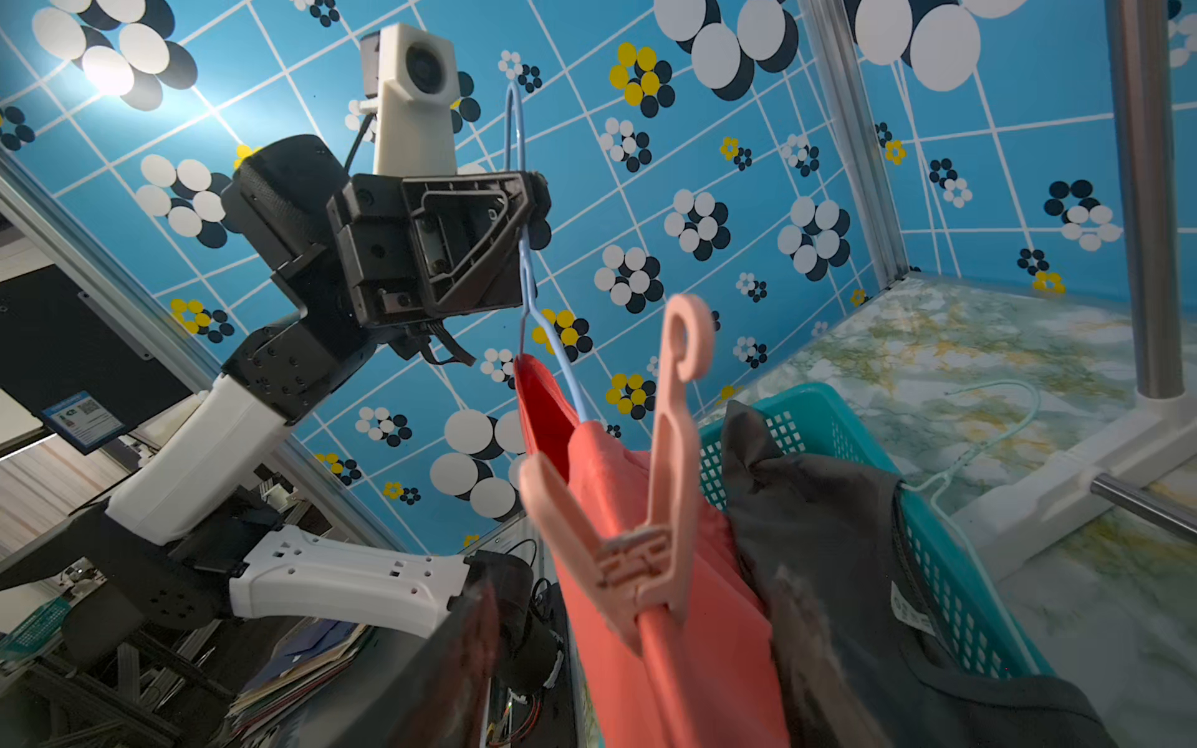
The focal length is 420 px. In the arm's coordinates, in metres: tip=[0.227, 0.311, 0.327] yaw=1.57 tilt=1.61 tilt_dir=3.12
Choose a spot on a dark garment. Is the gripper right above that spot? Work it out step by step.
Dark garment: pixel (841, 518)
Going straight down, the gripper lands: below the picture
Error right in the picture ~ 0.086 m
Error up in the picture ~ 0.210 m
Picture right, in the arm's axes = (cos(yaw), sin(yaw)) = (cos(1.57), sin(1.57)) = (0.001, 1.000)
Picture up, in the arm's axes = (-sin(yaw), cos(yaw)) = (-1.000, 0.001)
Move = error right * picture right + error up * picture up = 0.086 * (0.001, 1.000) + 0.210 * (-1.000, 0.001) = (-0.210, 0.086) m
Goal = tip + move = (0.227, 0.311) + (-0.210, 0.086) = (0.017, 0.397) m
Distance to move = sqrt((-0.210)**2 + 0.086**2) = 0.227 m
Lined up (within 0.02 m)? 0.227 >= 0.02, so no
